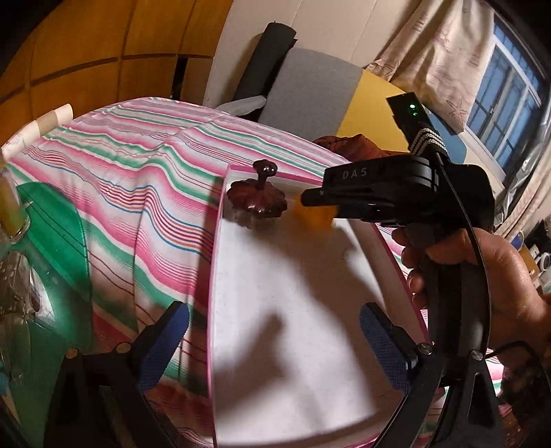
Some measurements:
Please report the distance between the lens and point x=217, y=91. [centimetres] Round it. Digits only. 112
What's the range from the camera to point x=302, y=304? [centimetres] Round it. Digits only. 18
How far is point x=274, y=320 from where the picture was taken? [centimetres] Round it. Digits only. 16
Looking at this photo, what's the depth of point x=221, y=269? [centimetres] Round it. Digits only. 18
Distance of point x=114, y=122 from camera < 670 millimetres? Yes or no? yes
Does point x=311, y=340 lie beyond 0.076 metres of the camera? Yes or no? yes
